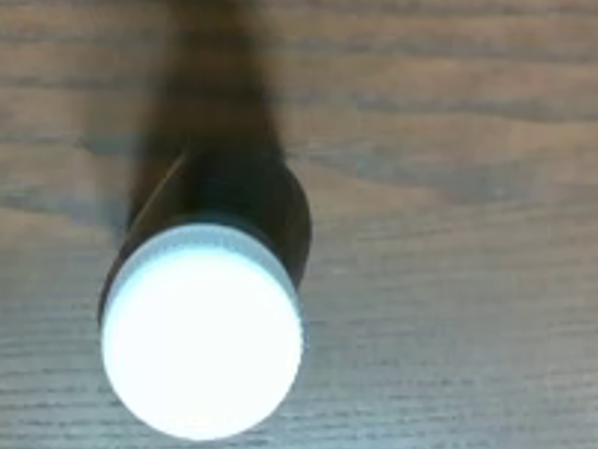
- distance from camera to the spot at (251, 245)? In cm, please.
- around 13.9 cm
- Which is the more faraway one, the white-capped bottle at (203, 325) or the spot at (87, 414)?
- the spot at (87, 414)
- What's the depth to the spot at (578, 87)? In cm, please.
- around 25.6 cm
